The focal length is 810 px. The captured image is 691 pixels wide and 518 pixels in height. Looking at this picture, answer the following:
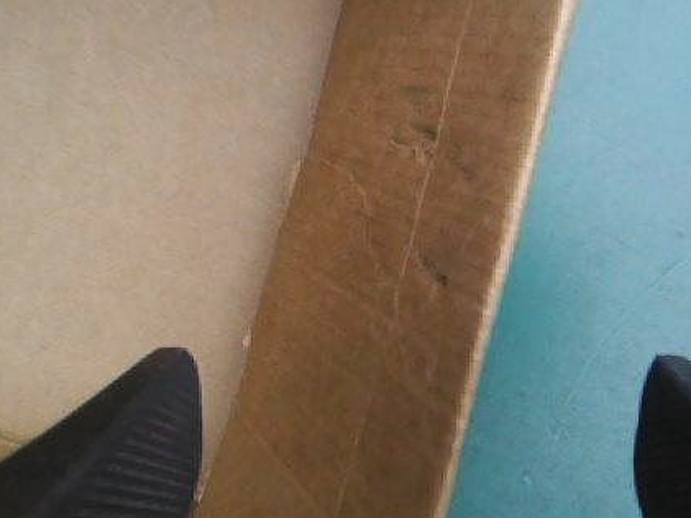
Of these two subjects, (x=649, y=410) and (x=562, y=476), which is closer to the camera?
(x=649, y=410)

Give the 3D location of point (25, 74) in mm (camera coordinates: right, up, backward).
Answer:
(-100, 58, -261)

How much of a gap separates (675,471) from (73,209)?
20.7 cm

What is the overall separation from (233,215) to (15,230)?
0.225ft

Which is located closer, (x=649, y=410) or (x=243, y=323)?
(x=649, y=410)

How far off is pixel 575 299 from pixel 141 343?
138 millimetres

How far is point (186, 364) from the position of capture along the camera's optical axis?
0.118 meters

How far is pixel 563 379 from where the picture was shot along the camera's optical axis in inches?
10.28

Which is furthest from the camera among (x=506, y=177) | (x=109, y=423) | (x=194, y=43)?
(x=194, y=43)

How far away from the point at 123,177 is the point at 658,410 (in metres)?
0.192

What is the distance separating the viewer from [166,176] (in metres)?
0.259

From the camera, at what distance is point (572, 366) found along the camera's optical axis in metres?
0.261

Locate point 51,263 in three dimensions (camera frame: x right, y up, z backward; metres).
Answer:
(-0.091, -0.001, -0.264)

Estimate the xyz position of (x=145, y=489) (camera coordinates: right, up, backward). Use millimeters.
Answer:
(-24, -28, -105)

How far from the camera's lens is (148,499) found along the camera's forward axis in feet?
0.349

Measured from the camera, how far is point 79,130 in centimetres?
26.1

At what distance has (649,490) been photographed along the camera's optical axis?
11.6 centimetres

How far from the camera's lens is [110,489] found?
9.5cm

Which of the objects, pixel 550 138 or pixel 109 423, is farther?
pixel 550 138

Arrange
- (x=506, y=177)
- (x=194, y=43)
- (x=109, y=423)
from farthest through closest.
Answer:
(x=194, y=43)
(x=506, y=177)
(x=109, y=423)

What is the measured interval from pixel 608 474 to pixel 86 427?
204mm

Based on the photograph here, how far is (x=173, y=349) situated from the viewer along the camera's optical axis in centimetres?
12.1

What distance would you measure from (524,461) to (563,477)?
13 mm
